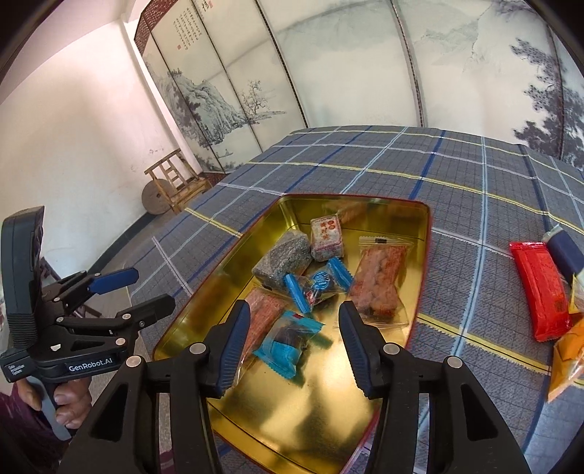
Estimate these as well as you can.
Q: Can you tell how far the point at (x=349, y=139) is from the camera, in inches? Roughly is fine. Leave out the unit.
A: 19
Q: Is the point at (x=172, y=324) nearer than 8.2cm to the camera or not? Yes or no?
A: No.
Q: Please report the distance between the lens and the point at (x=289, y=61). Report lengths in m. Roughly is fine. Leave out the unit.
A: 0.66
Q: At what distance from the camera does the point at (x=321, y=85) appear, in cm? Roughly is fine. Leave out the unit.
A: 68
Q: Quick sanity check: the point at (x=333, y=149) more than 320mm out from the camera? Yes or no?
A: Yes.
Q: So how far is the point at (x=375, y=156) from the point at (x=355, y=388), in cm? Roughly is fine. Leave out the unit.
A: 39
